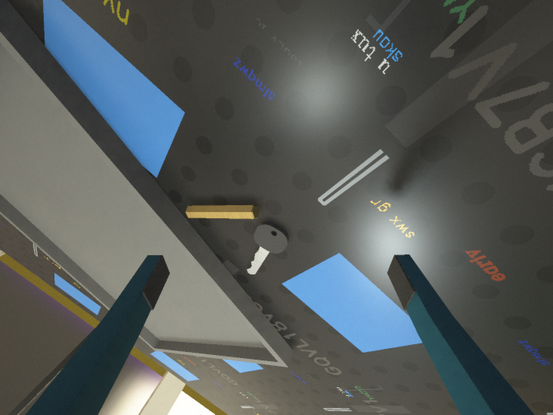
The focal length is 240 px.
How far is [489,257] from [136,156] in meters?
0.20

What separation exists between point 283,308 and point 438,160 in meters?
0.15

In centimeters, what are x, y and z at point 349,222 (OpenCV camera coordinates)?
(3.8, 0.8, 12.6)

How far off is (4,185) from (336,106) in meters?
0.34

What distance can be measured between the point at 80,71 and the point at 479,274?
0.24 metres

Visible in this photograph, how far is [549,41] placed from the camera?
6.8 cm

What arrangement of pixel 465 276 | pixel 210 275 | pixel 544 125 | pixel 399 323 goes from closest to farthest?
1. pixel 544 125
2. pixel 465 276
3. pixel 399 323
4. pixel 210 275

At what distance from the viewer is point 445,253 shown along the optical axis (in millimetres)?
116

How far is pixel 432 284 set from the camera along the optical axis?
0.422 feet

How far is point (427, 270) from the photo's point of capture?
12.5 cm

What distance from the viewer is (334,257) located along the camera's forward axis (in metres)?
0.14

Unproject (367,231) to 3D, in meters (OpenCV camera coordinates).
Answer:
(0.047, 0.013, 0.125)

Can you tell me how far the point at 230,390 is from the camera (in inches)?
14.74

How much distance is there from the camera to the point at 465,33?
0.07m

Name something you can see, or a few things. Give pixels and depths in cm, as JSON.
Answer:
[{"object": "key", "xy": [268, 243], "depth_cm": 15.2}, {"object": "tray", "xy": [107, 216], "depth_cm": 20.9}]

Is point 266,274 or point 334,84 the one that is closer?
point 334,84

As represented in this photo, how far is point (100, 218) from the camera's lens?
8.48 inches

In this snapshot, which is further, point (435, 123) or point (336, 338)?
point (336, 338)
